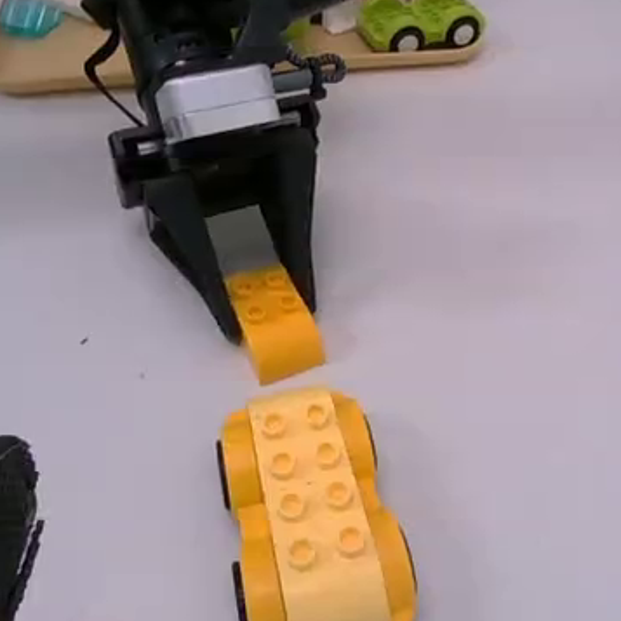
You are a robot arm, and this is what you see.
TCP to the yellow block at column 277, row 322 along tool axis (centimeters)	19
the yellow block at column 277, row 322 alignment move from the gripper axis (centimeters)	4 left, 11 down
